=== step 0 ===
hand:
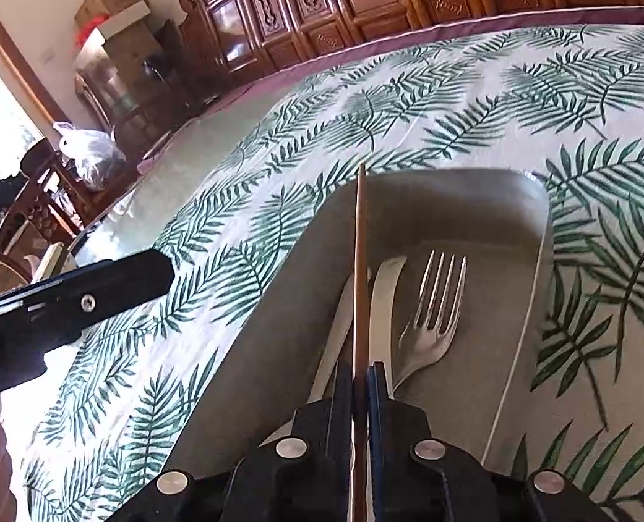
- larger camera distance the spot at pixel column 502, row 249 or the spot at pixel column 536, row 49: The spot at pixel column 536, row 49
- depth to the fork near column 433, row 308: 190 millimetres
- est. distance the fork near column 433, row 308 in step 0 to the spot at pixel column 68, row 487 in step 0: 343 millimetres
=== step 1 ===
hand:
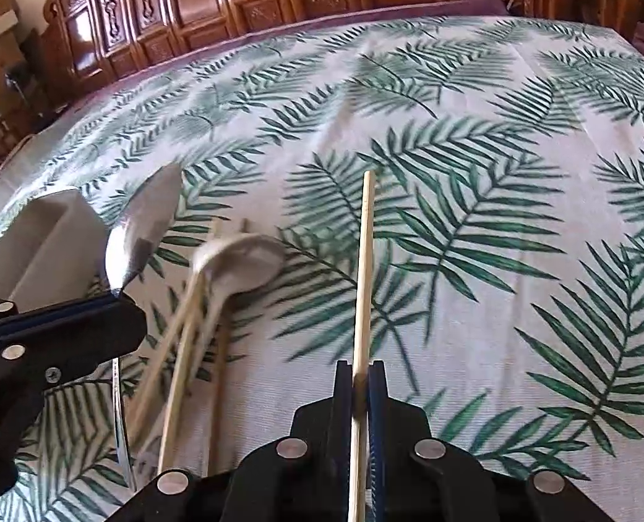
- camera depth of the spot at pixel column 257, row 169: 284 millimetres
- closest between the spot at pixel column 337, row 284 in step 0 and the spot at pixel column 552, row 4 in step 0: The spot at pixel column 337, row 284 in step 0
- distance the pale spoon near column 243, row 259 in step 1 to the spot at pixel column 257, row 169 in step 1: 106 millimetres
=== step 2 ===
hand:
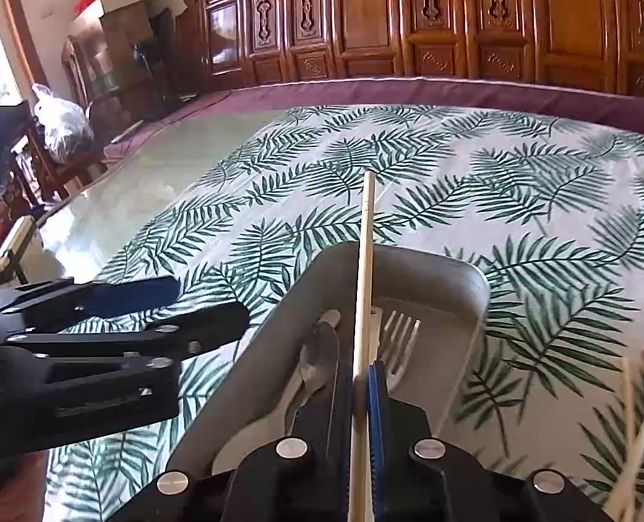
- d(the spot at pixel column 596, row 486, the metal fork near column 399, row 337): 163 millimetres
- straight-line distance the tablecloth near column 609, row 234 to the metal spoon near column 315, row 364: 295 millimetres
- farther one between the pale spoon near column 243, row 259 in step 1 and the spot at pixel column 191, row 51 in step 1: The spot at pixel column 191, row 51 in step 1
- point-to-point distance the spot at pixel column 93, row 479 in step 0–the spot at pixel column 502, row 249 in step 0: 347 millimetres
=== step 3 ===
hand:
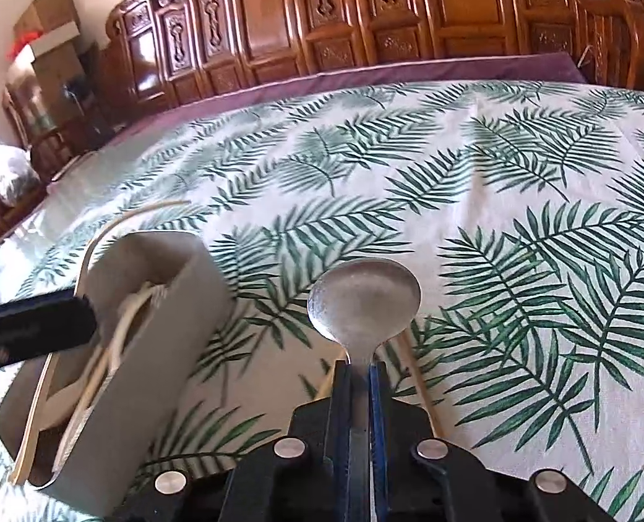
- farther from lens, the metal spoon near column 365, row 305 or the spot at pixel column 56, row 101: The spot at pixel column 56, row 101
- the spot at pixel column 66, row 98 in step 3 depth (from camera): 1483 millimetres
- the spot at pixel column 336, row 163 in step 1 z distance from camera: 262 millimetres
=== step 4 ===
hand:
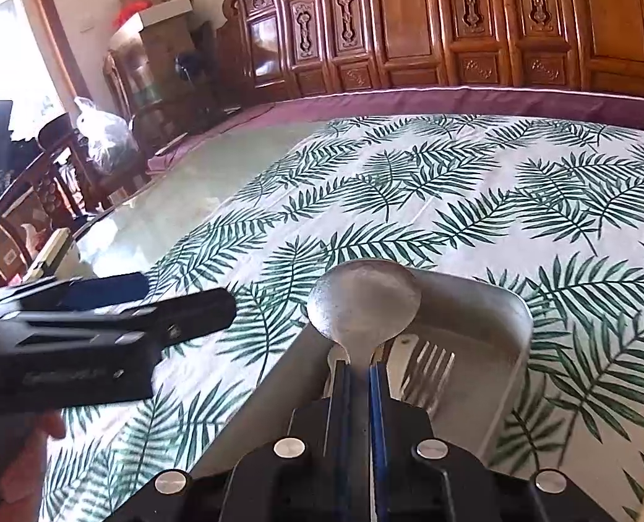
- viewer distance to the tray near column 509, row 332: 203 millimetres
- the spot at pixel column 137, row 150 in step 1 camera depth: 392 millimetres
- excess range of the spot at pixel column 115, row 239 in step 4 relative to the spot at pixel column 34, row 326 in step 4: 533 millimetres
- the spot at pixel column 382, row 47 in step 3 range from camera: 1084 millimetres
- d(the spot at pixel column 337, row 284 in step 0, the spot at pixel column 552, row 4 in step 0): 1121 millimetres
